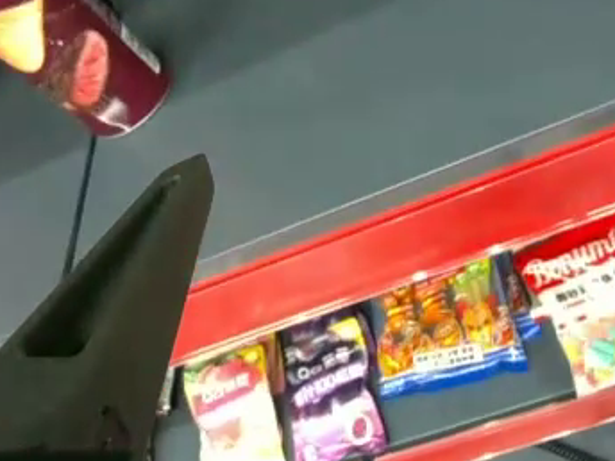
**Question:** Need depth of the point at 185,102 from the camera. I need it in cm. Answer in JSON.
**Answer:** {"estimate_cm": 38.3}

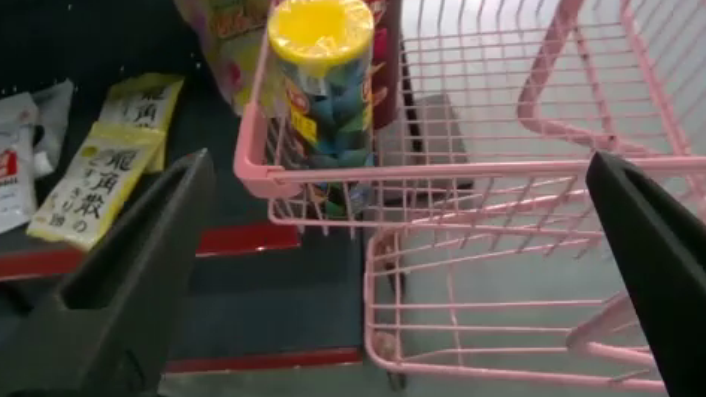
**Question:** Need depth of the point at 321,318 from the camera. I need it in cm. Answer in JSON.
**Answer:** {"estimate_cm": 93.5}

